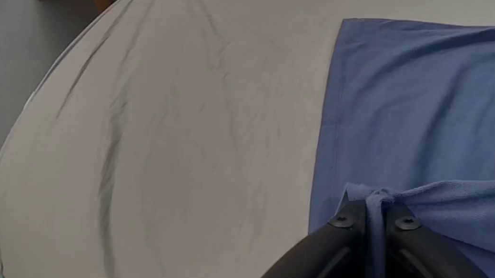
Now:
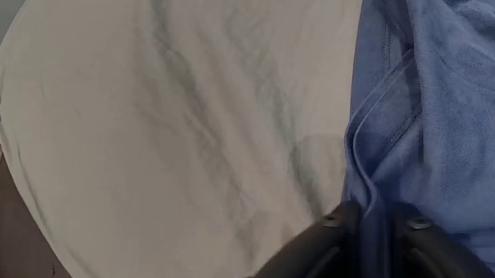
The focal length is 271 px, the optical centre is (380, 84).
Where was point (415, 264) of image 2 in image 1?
on the gripper
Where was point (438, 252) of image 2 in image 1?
on the gripper
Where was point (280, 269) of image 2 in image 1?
on the gripper
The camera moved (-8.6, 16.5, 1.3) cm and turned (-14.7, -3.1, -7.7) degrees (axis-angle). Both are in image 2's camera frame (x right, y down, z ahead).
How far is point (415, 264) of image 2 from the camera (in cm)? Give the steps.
In image 1: it moves with the camera, so can't triangulate
Estimated depth ~ 8.1 cm
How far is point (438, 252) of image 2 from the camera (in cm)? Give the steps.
In image 1: it moves with the camera, so can't triangulate
Estimated depth ~ 7.9 cm
